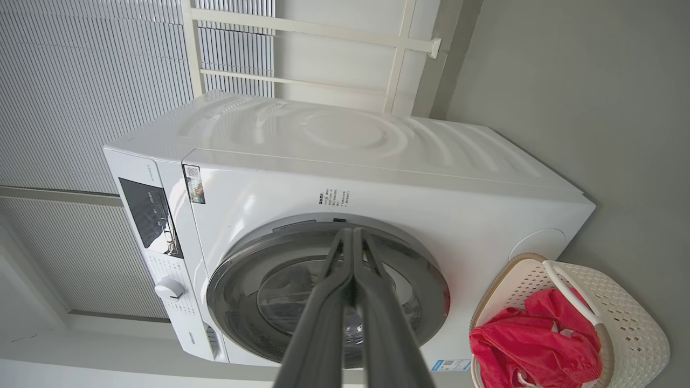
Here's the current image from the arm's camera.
How much distance lies between the spot at pixel 521,67 and the spot at pixel 137,293, point to point (inches)?
97.6 in

What's the camera depth reading for the spot at pixel 151,374 (inches)?
65.4 in

ok so the spot at pixel 125,97 and the spot at pixel 553,156, which one is further away from the camera in this shot
the spot at pixel 125,97

Which of the spot at pixel 137,293 and the spot at pixel 361,127 is at the front, depth-wise?
the spot at pixel 361,127

Please compute the straight-line distance between the spot at pixel 138,113 and the spot at pixel 151,374. Measure in inches.
63.6 in

